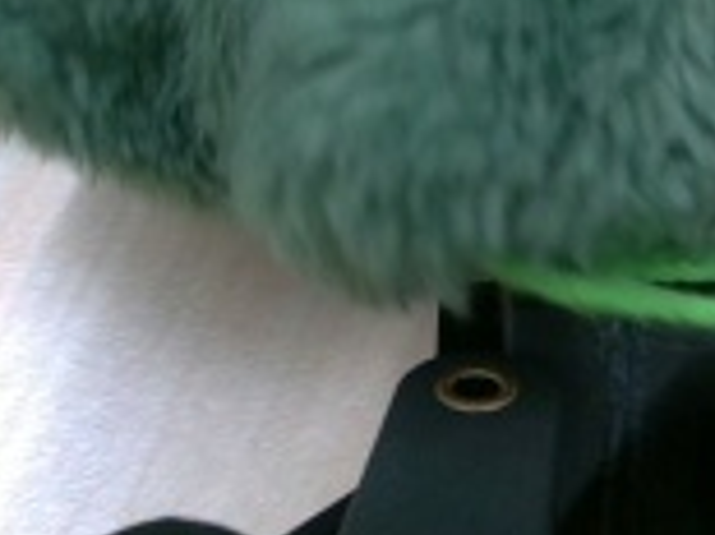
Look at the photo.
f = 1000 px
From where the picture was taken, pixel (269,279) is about 12.5 cm away.
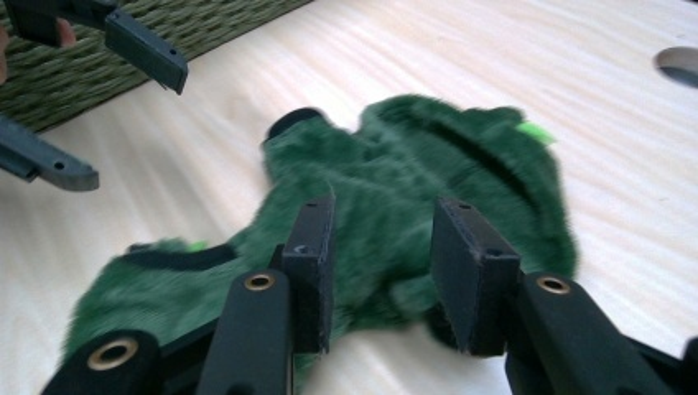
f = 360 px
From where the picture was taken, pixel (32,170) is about 14.7 cm away.
